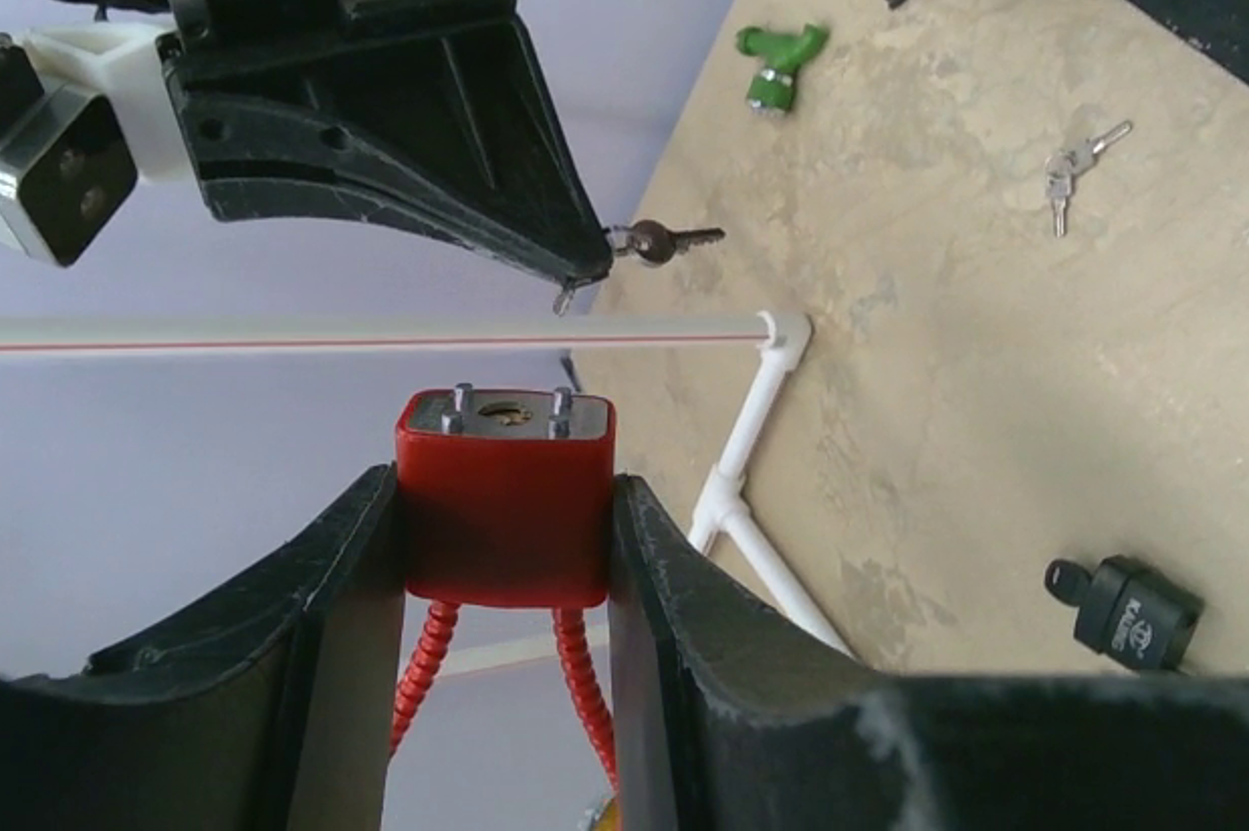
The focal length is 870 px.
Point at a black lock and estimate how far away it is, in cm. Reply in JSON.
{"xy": [1139, 614], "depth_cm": 47.8}
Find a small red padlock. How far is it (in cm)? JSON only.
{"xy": [503, 452], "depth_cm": 12.7}
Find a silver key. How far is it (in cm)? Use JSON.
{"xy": [1092, 146], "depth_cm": 52.6}
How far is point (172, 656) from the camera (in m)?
0.073
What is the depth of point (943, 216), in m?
0.629
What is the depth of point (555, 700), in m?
0.877
